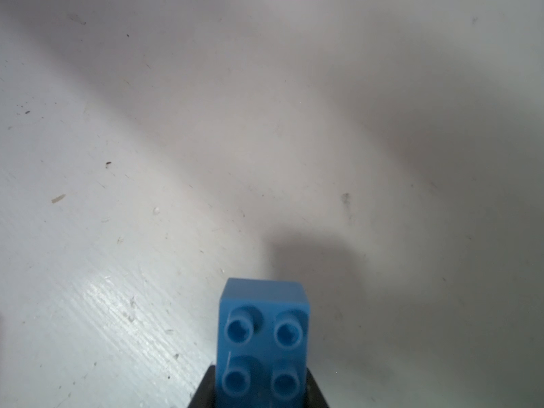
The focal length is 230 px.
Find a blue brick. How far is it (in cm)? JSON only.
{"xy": [272, 374], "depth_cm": 7.3}
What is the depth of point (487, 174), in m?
0.143
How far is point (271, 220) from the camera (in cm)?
13.3
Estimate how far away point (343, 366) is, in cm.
13.0
